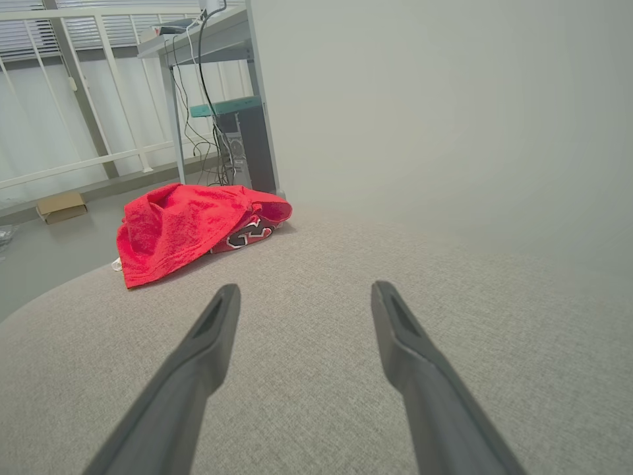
(1) How far does the camera sit from the garment at (182, 225) in metres?
Solution: Around 0.36 metres.
(2) Compared with the spot at pixel (97, 161), is the spot at pixel (172, 51) farther from the camera?
Solution: no
(3) How far would I have to move to get from the spot at pixel (601, 373) to the garment at (182, 225) in a straight line in metres?
Solution: 0.37 metres
(4) Looking at this photo, what's the depth of the spot at pixel (172, 96) in metres?
Solution: 1.54 metres, roughly.
(5) Give me the range from the camera to the spot at pixel (26, 142). Measure in metres.
Solution: Close to 1.75 metres.
(6) If you measured straight from the spot at pixel (172, 96) to the spot at pixel (33, 257) with a ruler, what would you get in metres?
Solution: Somewhere around 0.97 metres.
(7) Order the spot at pixel (33, 257) and the spot at pixel (601, 237) by distance to the camera: which is closest?
Solution: The spot at pixel (601, 237) is the nearer one.
(8) What is the depth value of the spot at pixel (601, 373) in metres?
Solution: It's roughly 0.19 metres from the lens.
